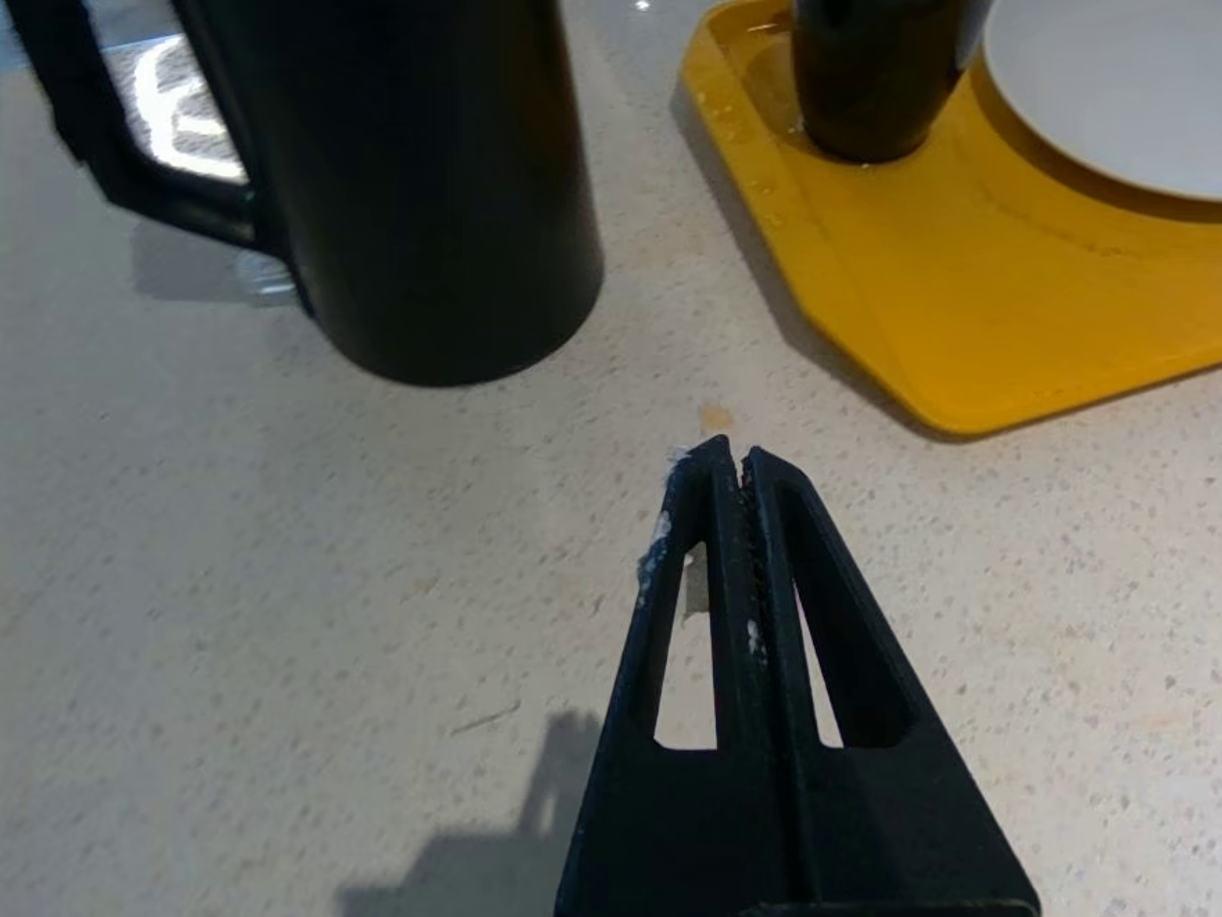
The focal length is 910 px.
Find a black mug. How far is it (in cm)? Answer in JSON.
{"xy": [391, 99], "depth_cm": 27.4}
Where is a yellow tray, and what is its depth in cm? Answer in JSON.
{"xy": [1025, 289], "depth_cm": 41.2}
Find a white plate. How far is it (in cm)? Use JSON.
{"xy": [1217, 99], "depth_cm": 45.9}
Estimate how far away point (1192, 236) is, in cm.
42.6
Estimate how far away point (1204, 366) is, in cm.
39.0
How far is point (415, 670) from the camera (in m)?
0.325
